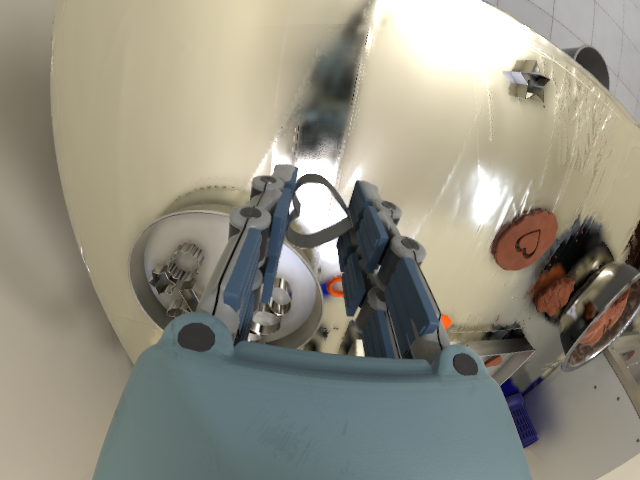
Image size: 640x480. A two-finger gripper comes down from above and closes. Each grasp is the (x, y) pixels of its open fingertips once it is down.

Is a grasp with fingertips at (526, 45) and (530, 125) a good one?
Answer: No

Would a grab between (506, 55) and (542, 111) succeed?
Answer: Yes

